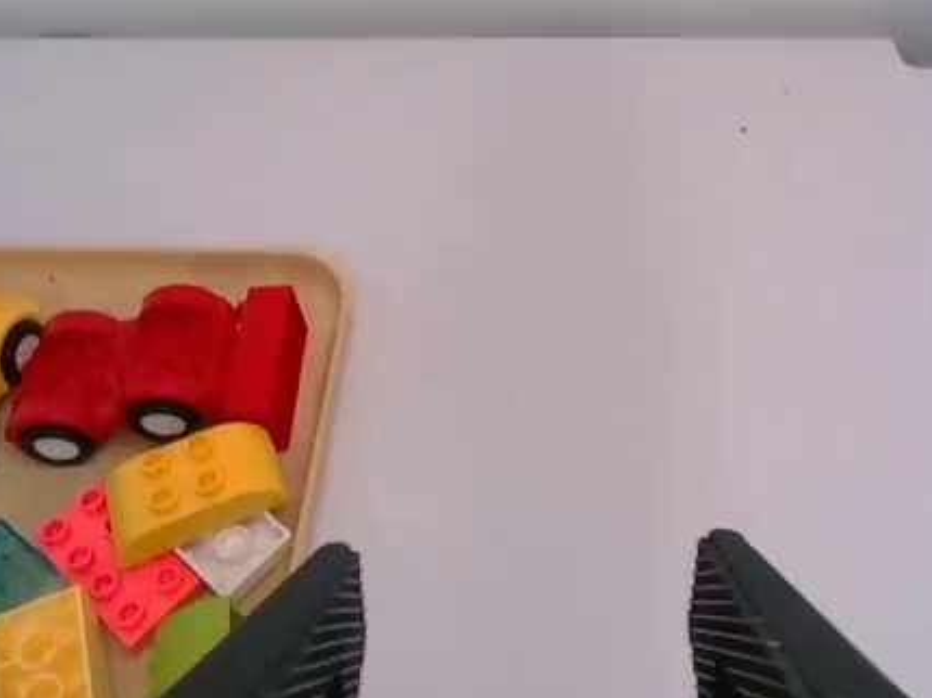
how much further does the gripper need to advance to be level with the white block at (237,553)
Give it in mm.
Roughly 163 mm ahead of the tips.
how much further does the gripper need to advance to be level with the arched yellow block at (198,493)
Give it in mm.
Roughly 166 mm ahead of the tips.
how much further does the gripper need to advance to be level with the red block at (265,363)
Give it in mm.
Roughly 223 mm ahead of the tips.
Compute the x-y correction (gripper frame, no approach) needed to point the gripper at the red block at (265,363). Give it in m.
The in-plane displacement from the gripper axis to the red block at (265,363) amounts to 0.106 m to the left and 0.110 m down.
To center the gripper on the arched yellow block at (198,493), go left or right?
I'd say left.
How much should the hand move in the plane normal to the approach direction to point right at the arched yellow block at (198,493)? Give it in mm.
It's 117 mm to the left and 129 mm down in the gripper's frame.
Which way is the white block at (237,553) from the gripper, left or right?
Hmm, left.
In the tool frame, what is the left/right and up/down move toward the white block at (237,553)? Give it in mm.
The sideways and vertical offset from the gripper's axis to the white block at (237,553) is 106 mm to the left and 155 mm down.
